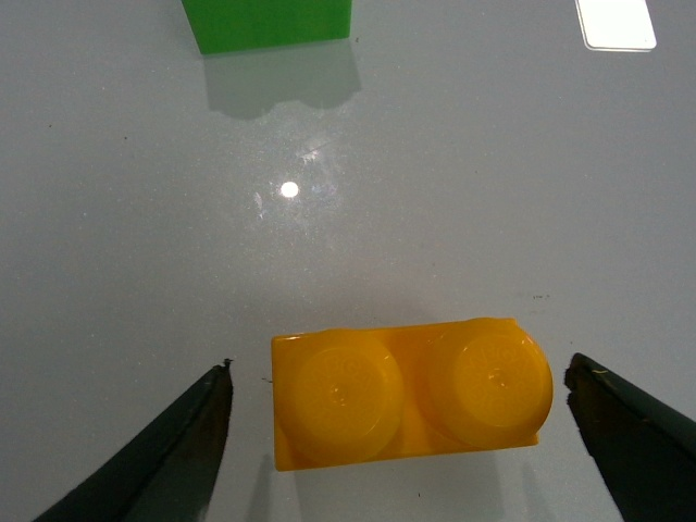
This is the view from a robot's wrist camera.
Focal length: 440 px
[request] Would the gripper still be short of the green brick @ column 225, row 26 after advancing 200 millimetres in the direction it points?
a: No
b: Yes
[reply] a: No
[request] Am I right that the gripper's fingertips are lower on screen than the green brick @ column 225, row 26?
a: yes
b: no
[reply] a: yes
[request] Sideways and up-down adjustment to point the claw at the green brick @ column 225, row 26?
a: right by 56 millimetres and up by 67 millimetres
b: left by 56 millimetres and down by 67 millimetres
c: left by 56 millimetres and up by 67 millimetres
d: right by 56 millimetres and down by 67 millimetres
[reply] c: left by 56 millimetres and up by 67 millimetres
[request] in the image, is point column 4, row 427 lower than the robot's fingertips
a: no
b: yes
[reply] b: yes
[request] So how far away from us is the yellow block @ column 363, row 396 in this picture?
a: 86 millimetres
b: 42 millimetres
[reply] a: 86 millimetres
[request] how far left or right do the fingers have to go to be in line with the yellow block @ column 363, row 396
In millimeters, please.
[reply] Left by 6 millimetres.
